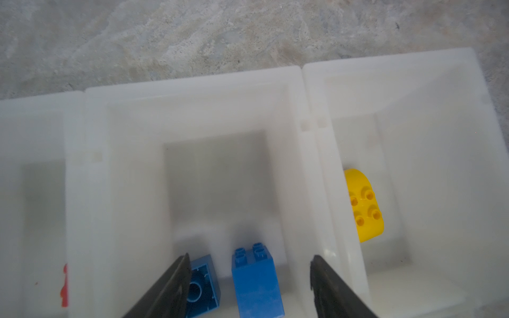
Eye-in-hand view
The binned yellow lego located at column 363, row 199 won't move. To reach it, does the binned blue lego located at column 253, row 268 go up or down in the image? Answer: Up
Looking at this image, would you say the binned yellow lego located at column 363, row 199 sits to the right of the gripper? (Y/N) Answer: Y
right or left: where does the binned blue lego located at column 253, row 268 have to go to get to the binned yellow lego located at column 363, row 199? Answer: Right
